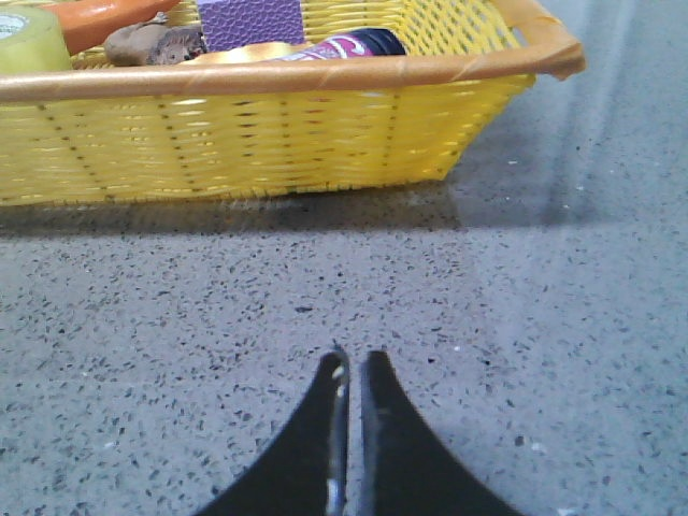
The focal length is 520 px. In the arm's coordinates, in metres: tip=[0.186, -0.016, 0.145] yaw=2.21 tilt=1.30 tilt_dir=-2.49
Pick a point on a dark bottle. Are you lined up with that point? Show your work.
Dark bottle: at (350, 46)
Going straight down, the gripper lands at: (360, 490)
Gap right in the picture ≈ 0.006 m
Gap up in the picture ≈ 0.175 m
Picture right, in the arm's axes = (cos(yaw), sin(yaw)) = (cos(2.21), sin(2.21)) = (-0.597, 0.803)
Picture up, in the arm's axes = (-sin(yaw), cos(yaw)) = (-0.803, -0.597)
Move = gap right · picture right + gap up · picture up = 0.006 · (-0.597, 0.803) + 0.175 · (-0.803, -0.597) = (-0.144, -0.100) m
Goal = tip + move = (0.186, -0.016) + (-0.144, -0.100) = (0.042, -0.116) m
Length of the move = √((-0.144)² + (-0.100)²) = 0.175 m
Lined up (within 0.02 m)? 0.175 ≥ 0.02, so no
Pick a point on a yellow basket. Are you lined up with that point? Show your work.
Yellow basket: at (268, 139)
Going straight down, the gripper lands at: (360, 490)
Gap right in the picture ≈ -0.028 m
Gap up in the picture ≈ 0.111 m
Picture right, in the arm's axes = (cos(yaw), sin(yaw)) = (cos(2.21), sin(2.21)) = (-0.597, 0.803)
Picture up, in the arm's axes = (-sin(yaw), cos(yaw)) = (-0.803, -0.597)
Move = gap right · picture right + gap up · picture up = -0.028 · (-0.597, 0.803) + 0.111 · (-0.803, -0.597) = (-0.072, -0.089) m
Goal = tip + move = (0.186, -0.016) + (-0.072, -0.089) = (0.114, -0.105) m
Length of the move = √((-0.072)² + (-0.089)²) = 0.114 m
Lined up (within 0.02 m)? 0.114 ≥ 0.02, so no
